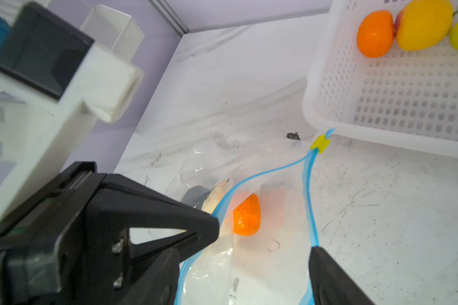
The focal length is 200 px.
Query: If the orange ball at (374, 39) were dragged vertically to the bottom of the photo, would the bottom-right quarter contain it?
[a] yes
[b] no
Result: a
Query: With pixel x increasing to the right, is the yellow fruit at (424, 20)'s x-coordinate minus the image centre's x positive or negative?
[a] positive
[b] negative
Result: a
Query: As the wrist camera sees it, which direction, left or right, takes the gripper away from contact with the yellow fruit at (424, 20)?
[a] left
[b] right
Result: a
